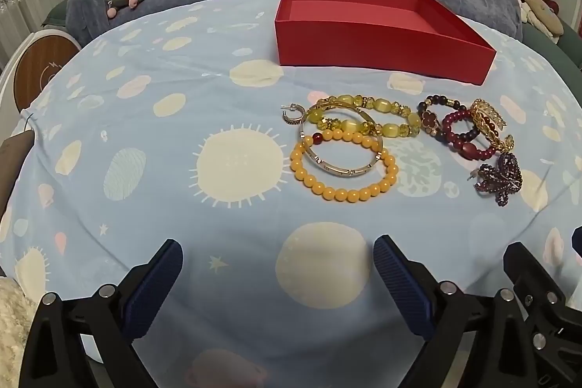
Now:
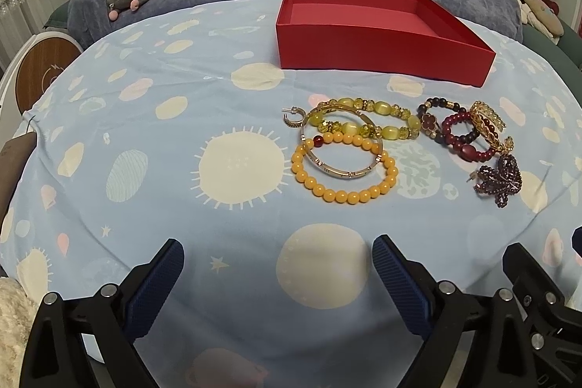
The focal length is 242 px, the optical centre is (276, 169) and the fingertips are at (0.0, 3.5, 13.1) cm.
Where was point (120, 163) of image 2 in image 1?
[118, 161]
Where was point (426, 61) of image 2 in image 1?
[427, 58]
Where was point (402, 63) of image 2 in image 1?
[403, 60]
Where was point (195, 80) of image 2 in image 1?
[194, 77]
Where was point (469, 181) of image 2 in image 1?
[470, 179]
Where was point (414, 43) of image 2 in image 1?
[415, 41]
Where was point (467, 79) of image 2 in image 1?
[468, 77]
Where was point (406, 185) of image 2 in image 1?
[407, 183]
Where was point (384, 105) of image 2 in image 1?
[384, 102]
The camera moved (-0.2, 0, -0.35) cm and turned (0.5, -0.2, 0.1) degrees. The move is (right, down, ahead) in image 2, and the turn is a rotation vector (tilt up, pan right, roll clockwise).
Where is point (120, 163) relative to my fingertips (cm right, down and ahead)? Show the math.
Match in image 1: (118, 161)
Lens distortion: too large to triangulate
Estimated depth ≈ 17.5 cm
Right of the camera ≈ -13.2 cm
Down from the camera ≈ -0.4 cm
Offset = (right, down, depth) − fingertips = (-13.2, -0.4, 17.5) − (0.0, 3.5, 13.1) = (-13.2, -3.9, 4.4) cm
Between the fingers? no
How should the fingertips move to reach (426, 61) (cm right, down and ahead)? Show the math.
Match in image 1: (427, 58)
Lens distortion: too large to triangulate
Estimated depth ≈ 18.8 cm
Right of the camera ≈ 14.9 cm
Down from the camera ≈ -10.6 cm
Offset = (right, down, depth) − fingertips = (14.9, -10.6, 18.8) − (0.0, 3.5, 13.1) = (14.9, -14.1, 5.7) cm
Between the fingers? no
